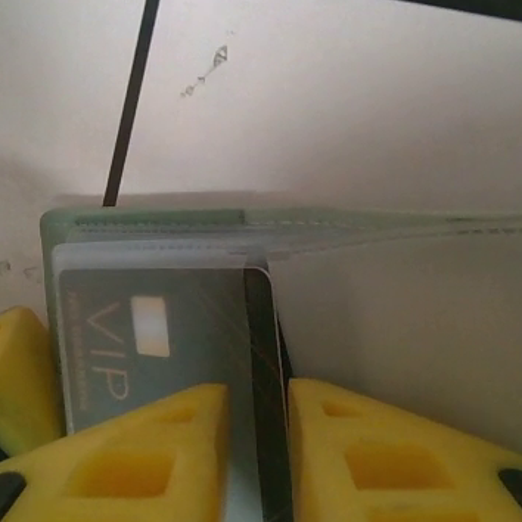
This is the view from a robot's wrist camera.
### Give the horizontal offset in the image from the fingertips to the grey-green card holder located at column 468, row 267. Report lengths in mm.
The arm's lateral step to align the jaws with the grey-green card holder located at column 468, row 267 is 32 mm right.

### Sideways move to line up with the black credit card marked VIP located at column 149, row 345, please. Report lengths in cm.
Measured sideways from the fingers, the position of the black credit card marked VIP located at column 149, row 345 is 2.1 cm left.

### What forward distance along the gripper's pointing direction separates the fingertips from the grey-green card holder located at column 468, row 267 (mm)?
To be level with the grey-green card holder located at column 468, row 267, the gripper must still advance 7 mm.

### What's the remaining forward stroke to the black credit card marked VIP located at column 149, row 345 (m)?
The gripper's remaining advance to be level with the black credit card marked VIP located at column 149, row 345 is 0.023 m.

